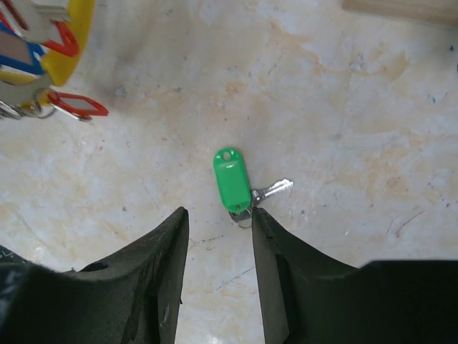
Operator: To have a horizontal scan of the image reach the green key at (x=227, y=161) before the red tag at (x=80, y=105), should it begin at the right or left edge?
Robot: Right.
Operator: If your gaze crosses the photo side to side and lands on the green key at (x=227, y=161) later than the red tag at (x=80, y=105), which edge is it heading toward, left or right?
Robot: Right.
